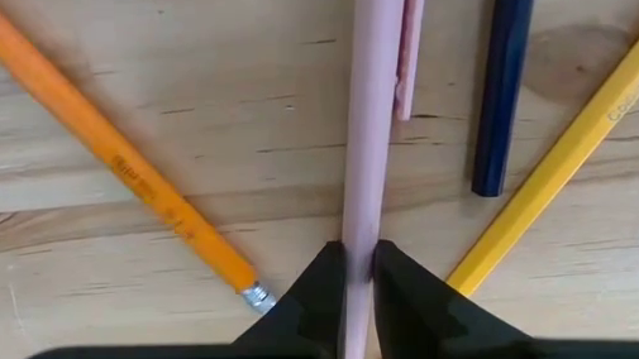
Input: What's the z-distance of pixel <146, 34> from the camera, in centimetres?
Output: About 8.3 cm.
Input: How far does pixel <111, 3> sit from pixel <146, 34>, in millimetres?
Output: 8 mm or so.
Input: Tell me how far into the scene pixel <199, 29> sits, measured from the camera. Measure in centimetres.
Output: The depth is 8.2 cm.
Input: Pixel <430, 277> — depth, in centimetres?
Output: Approximately 8.2 cm.
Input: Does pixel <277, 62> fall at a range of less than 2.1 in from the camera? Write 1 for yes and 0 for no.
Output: 0
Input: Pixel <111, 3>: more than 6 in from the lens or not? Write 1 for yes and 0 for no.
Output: 0
